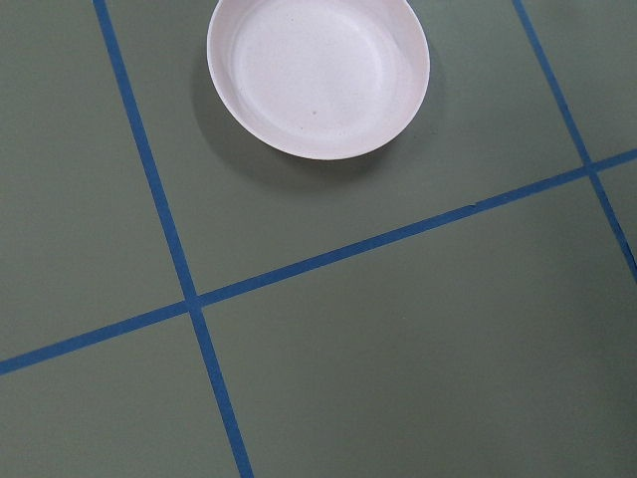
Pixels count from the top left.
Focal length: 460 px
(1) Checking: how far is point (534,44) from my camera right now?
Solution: The distance from the camera to point (534,44) is 47.8 cm.
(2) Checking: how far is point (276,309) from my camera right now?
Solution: The distance from the camera to point (276,309) is 39.4 cm.
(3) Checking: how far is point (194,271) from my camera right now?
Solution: The distance from the camera to point (194,271) is 38.9 cm.
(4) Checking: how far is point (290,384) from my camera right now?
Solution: The distance from the camera to point (290,384) is 38.5 cm.
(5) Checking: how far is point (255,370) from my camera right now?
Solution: The distance from the camera to point (255,370) is 38.3 cm.
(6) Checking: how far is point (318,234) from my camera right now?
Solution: The distance from the camera to point (318,234) is 41.0 cm.
